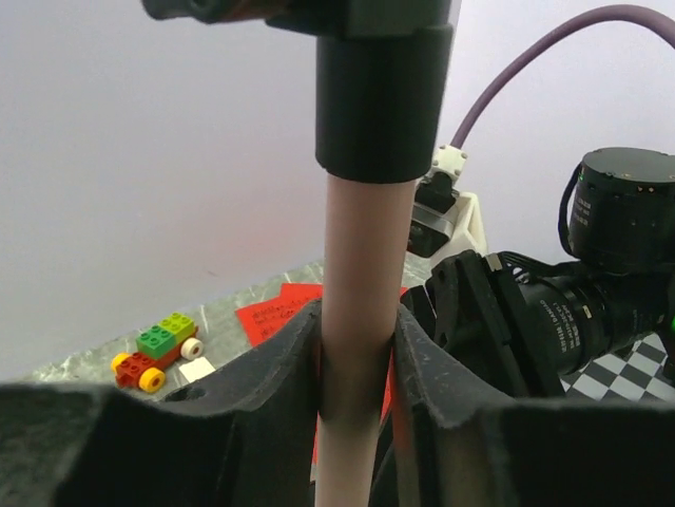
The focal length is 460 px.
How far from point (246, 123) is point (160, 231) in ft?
0.606

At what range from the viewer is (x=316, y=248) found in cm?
82.4

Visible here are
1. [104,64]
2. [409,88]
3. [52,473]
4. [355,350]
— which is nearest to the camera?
[52,473]

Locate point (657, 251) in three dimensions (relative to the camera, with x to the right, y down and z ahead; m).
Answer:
(0.165, -0.001, 0.220)

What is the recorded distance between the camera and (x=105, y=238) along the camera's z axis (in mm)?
581

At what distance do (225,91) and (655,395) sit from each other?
0.680m

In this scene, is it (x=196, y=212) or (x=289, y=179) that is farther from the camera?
(x=289, y=179)

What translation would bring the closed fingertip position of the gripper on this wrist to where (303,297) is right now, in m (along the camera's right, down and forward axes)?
(-0.059, 0.051, 0.576)

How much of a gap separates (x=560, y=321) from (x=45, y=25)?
0.521m

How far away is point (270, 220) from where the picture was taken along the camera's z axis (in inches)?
28.72

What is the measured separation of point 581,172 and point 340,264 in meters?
0.188

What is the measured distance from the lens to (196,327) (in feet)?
2.041

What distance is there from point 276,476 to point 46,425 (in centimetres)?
5.4

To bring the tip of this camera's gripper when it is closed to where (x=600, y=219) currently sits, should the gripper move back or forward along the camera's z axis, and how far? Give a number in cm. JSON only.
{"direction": "forward", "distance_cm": 7.5}

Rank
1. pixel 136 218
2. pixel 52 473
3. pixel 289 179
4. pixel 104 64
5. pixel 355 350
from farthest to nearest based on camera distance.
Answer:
pixel 289 179 > pixel 136 218 > pixel 104 64 > pixel 355 350 > pixel 52 473

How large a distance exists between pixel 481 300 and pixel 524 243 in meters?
0.668

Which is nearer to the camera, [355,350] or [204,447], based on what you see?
[204,447]

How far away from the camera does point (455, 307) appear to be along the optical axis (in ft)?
0.704

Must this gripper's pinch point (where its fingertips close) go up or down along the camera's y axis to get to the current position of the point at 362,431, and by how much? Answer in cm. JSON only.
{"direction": "down", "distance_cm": 3.2}

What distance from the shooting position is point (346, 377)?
4.67 inches

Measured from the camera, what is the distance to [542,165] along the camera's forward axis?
2.449ft

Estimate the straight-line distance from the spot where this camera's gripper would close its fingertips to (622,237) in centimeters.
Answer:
15.9

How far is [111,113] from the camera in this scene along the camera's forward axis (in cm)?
52.4

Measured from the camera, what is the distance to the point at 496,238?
2.832 ft

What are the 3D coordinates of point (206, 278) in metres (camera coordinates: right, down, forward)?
(-0.194, 0.037, 0.699)

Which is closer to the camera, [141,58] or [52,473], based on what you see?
[52,473]

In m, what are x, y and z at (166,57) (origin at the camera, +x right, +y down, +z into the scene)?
(-0.193, -0.222, 0.533)
